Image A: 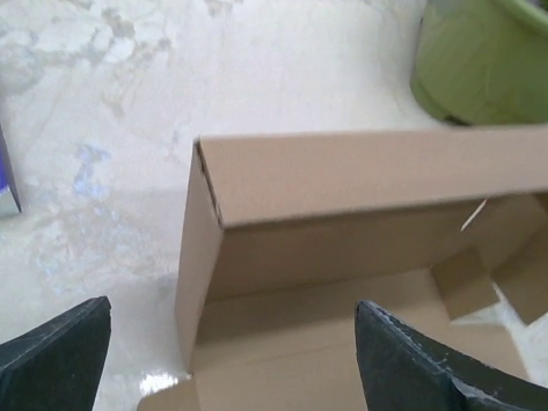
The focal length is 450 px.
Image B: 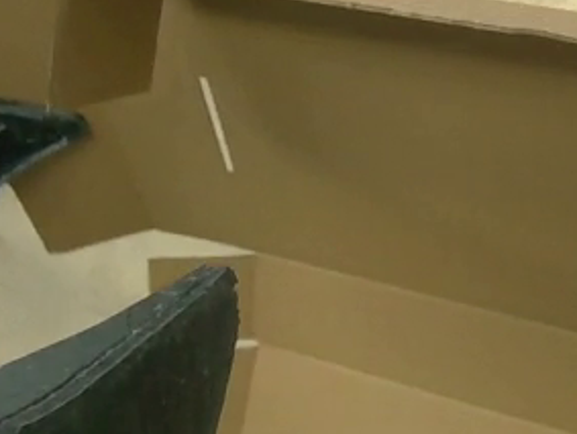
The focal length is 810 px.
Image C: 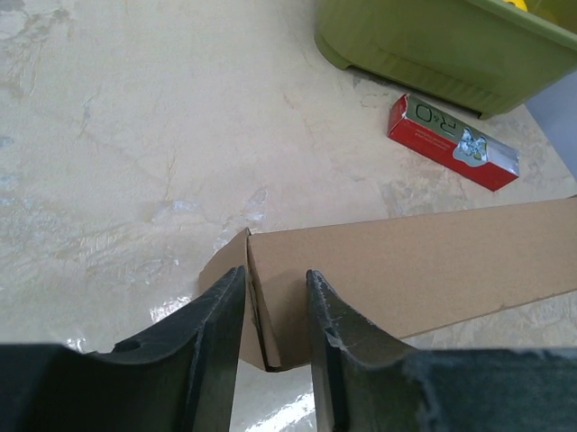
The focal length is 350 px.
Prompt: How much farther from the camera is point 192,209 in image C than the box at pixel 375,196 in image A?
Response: 11.0 centimeters

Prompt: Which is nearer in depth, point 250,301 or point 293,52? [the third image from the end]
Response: Point 250,301

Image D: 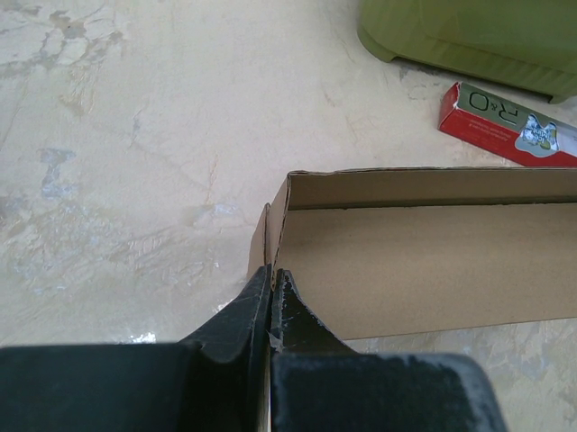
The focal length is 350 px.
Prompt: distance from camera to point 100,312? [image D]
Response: 30.1 centimeters

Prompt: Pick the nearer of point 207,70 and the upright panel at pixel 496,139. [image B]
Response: The upright panel at pixel 496,139

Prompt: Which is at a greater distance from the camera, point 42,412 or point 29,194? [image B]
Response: Point 29,194

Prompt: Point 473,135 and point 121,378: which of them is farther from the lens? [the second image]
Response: Point 473,135

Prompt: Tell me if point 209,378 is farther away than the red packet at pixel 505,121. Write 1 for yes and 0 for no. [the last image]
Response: 0

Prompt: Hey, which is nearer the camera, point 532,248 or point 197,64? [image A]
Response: Point 532,248

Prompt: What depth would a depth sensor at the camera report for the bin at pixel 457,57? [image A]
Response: 49.8 centimeters

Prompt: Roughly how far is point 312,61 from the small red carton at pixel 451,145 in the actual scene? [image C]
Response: 21.7 centimeters

